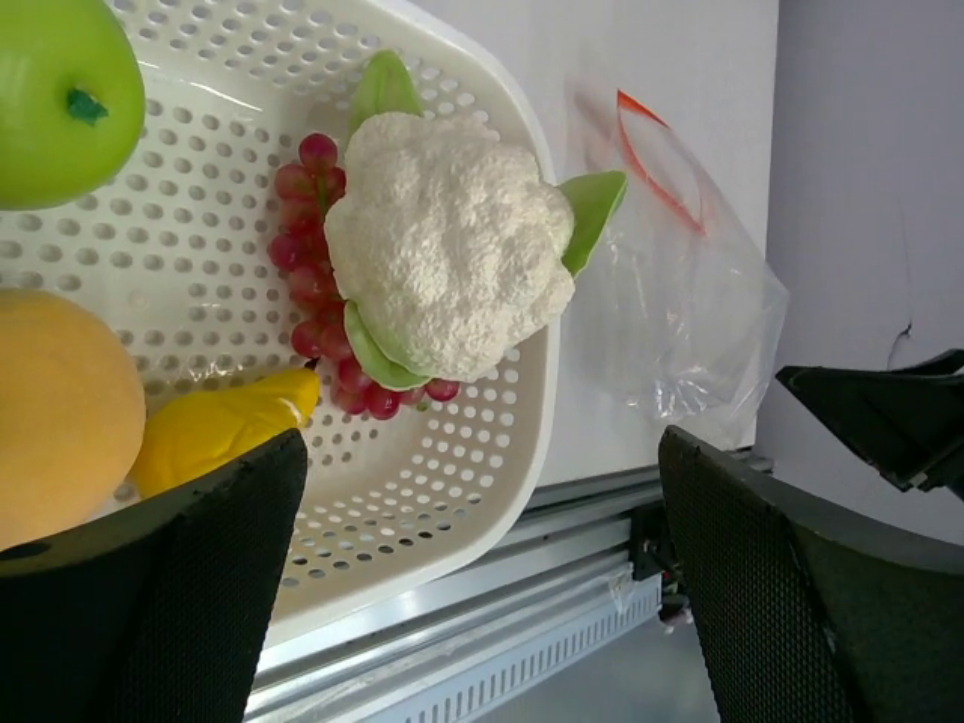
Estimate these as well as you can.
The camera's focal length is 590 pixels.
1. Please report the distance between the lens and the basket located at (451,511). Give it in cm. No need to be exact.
roughly 30cm
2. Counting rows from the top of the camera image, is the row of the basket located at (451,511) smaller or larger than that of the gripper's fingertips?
larger
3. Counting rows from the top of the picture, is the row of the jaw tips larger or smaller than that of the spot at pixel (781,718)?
smaller
